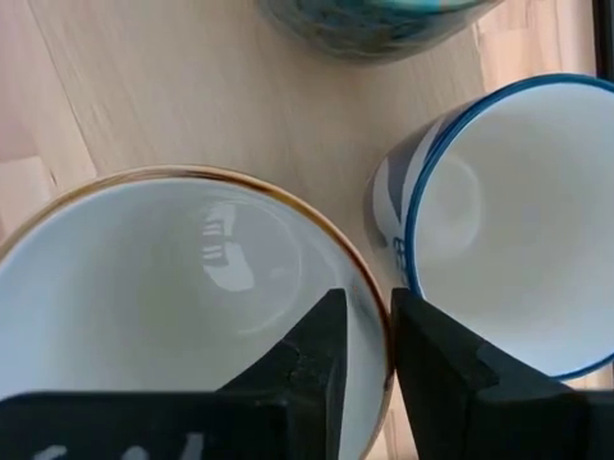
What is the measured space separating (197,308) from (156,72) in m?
0.115

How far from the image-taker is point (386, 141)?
8.18 inches

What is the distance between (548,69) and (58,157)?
421 millimetres

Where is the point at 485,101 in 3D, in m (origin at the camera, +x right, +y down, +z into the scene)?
(0.046, -0.033, 0.103)

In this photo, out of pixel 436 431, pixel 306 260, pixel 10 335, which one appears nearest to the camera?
pixel 436 431

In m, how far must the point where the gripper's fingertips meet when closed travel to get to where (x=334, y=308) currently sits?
0.020

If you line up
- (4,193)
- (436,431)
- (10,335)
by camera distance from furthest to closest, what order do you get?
(4,193) > (10,335) > (436,431)

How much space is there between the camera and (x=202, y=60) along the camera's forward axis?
197 mm

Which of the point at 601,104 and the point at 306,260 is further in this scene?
the point at 306,260

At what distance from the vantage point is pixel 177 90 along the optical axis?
0.198 m

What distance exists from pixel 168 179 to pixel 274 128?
0.114 m

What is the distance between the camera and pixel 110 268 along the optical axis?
12.6 cm

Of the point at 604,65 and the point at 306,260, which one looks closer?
the point at 306,260

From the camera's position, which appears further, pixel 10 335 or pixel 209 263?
pixel 209 263

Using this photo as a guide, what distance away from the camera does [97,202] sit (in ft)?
0.336

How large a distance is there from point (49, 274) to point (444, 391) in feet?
0.320

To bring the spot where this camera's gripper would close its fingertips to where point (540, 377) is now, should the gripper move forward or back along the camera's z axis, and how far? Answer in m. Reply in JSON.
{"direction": "back", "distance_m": 0.048}

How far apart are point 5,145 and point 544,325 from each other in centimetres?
38.3

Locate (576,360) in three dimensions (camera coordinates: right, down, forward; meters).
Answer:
(0.079, 0.039, 0.116)

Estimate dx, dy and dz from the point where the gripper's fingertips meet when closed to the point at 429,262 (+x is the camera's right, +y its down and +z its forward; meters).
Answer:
(0.045, -0.003, 0.099)

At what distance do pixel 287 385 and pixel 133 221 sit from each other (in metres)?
0.086

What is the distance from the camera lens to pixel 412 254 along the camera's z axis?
0.353 feet

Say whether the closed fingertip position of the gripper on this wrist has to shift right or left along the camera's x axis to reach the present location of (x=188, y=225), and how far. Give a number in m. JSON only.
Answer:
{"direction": "left", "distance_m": 0.058}

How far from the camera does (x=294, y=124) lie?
0.667ft

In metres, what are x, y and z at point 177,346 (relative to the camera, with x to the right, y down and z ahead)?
(-0.044, 0.040, 0.143)

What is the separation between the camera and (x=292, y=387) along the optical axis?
0.192 feet

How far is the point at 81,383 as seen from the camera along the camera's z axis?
11.8 centimetres
